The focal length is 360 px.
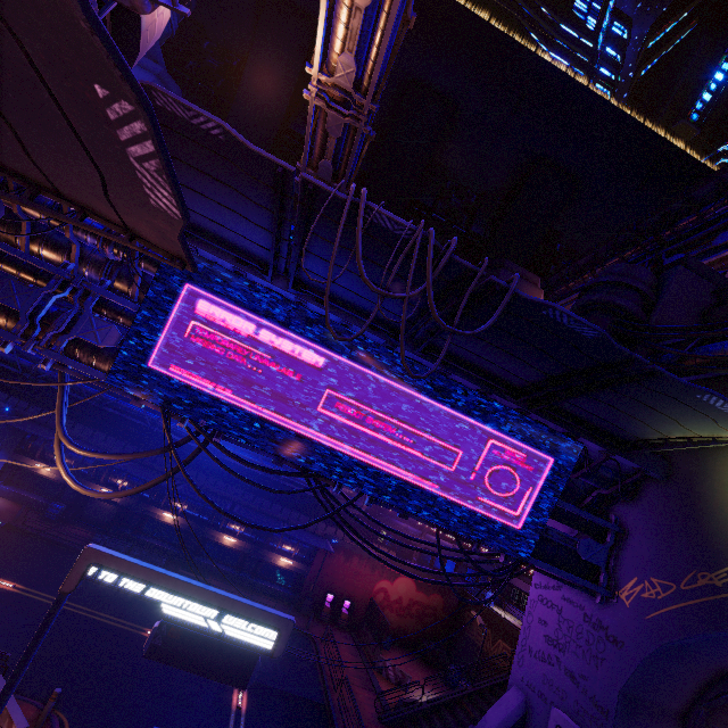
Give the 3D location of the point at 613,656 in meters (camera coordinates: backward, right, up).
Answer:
(-11.88, 8.15, -9.56)

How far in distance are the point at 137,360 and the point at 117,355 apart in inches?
20.3

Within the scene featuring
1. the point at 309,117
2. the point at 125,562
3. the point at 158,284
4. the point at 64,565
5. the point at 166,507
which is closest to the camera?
the point at 125,562

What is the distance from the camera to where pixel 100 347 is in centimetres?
1077

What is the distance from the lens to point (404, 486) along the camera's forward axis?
1138cm

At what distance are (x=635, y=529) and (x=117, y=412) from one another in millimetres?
33184

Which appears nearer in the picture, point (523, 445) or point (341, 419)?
point (341, 419)

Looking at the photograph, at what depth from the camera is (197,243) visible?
34.2ft

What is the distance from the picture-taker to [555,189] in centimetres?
6341

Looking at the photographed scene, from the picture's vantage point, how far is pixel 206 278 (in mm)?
10258

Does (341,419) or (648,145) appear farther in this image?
(648,145)

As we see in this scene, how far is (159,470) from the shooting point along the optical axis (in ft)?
97.6

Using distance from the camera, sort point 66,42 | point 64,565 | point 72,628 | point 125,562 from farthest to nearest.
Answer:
point 64,565 → point 72,628 → point 125,562 → point 66,42

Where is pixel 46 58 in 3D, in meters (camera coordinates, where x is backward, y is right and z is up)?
(-2.42, -2.11, 2.03)

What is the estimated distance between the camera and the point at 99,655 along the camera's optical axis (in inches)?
639

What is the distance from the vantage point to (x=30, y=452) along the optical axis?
28453mm

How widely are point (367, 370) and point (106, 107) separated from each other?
29.0 feet

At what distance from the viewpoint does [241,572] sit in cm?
2991

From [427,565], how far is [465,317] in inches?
1258

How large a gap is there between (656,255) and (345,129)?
122 ft

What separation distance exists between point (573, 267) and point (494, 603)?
40218 millimetres

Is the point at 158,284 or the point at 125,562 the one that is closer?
the point at 125,562

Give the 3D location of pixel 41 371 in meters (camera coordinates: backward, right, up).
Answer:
(-28.02, -24.82, -0.57)
